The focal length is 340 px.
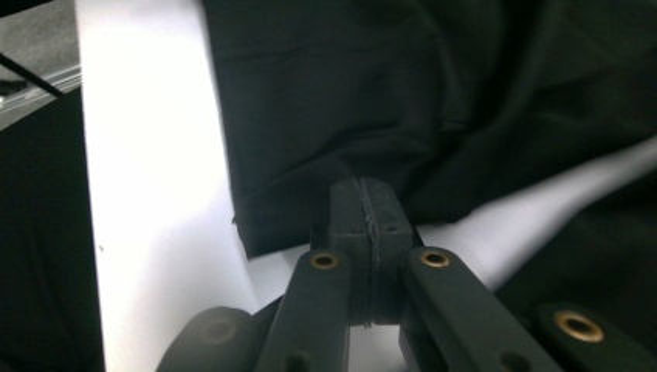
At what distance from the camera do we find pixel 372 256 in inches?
3.02

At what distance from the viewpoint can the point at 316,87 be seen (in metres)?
0.150

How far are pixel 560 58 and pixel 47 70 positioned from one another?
62.59 inches

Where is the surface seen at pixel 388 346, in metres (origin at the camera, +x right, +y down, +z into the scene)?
(0.017, 0.046, 0.095)

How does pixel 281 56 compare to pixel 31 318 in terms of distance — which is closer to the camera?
pixel 281 56

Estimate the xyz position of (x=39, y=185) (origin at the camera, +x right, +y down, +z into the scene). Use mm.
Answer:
(-234, 0, 271)

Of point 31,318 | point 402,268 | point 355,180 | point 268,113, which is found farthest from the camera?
point 31,318

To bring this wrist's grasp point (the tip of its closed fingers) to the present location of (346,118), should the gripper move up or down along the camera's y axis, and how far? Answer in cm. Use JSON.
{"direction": "up", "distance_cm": 3.4}

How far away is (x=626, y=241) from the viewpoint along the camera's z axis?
115 mm

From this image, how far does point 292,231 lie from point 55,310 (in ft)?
0.783

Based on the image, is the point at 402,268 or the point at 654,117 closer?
the point at 402,268

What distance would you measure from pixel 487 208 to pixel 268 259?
0.073 m

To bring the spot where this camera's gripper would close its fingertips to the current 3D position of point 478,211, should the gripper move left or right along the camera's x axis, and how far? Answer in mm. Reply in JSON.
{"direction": "right", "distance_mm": 40}

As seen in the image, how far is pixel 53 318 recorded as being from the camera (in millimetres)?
238

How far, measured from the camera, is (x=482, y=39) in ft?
0.521

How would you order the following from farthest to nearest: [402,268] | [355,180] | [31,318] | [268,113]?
[31,318] > [268,113] > [355,180] > [402,268]

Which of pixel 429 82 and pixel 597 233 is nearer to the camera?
pixel 597 233

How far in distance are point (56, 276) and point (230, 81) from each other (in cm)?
21.1

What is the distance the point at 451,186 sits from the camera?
113mm

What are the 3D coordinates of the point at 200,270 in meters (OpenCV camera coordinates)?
(-0.047, 0.032, 0.125)

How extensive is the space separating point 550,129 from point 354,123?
71 mm

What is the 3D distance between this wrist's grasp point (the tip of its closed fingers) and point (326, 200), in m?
0.010

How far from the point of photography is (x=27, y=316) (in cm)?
23.8

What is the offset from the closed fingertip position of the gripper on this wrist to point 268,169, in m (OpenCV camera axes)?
(-0.031, -0.012, 0.013)

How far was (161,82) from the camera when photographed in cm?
16.7

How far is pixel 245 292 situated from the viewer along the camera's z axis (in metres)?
0.121

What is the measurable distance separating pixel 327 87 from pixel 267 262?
8.2 cm
